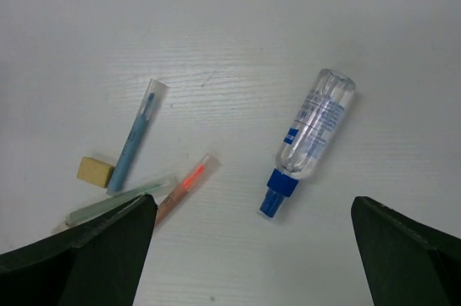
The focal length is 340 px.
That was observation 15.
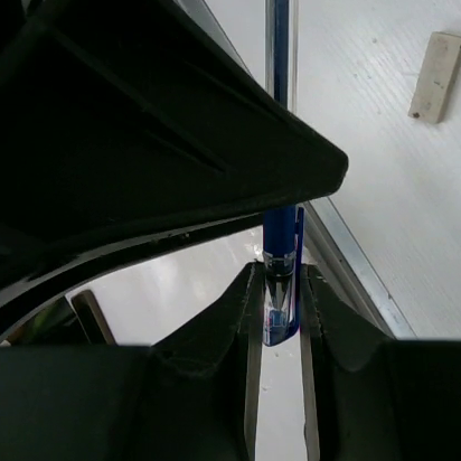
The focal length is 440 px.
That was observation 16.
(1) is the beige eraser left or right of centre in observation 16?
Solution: right
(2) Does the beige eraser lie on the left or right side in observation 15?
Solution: left
